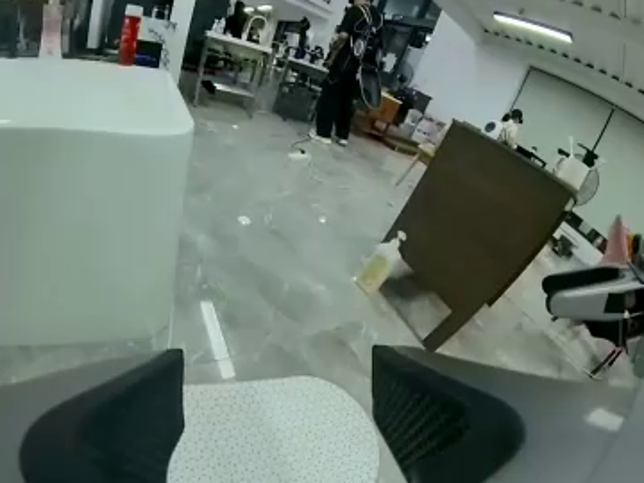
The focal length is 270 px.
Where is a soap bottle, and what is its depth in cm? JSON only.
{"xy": [378, 269], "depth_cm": 103.4}
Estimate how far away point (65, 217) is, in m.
0.373
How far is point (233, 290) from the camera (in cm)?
89.7
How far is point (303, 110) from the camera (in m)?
3.800
